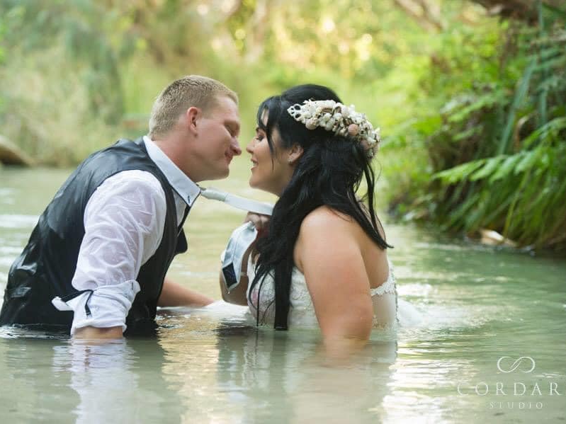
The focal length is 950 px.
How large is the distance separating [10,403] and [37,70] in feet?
66.5

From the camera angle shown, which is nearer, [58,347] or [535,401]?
[535,401]

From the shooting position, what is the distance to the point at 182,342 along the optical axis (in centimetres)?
450

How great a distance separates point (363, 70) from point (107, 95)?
1546cm

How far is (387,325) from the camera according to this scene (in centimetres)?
475

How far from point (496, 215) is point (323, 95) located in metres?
4.98

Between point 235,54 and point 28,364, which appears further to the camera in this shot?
point 235,54

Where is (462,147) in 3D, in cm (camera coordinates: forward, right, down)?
(1004, 189, -68)

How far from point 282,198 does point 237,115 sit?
1.75ft

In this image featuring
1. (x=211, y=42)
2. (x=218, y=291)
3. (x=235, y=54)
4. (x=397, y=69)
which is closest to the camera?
(x=218, y=291)

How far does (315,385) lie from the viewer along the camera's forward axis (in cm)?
351

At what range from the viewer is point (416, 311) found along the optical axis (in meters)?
5.29

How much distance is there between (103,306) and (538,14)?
610 centimetres

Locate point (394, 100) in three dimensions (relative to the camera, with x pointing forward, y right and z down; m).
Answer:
(12.71, 1.49, -1.48)

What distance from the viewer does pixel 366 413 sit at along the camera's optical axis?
3.13 metres

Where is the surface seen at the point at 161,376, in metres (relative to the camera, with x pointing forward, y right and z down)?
(3.66, -0.47, 0.63)

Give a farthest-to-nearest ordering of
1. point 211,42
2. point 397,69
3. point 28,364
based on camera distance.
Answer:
point 211,42, point 397,69, point 28,364

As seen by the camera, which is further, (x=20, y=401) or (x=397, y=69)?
(x=397, y=69)

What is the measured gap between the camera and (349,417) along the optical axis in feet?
10.1

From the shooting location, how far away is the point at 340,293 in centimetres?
401

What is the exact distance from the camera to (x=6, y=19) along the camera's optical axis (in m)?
16.7

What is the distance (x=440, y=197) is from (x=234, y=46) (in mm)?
33832

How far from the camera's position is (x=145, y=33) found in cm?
3244
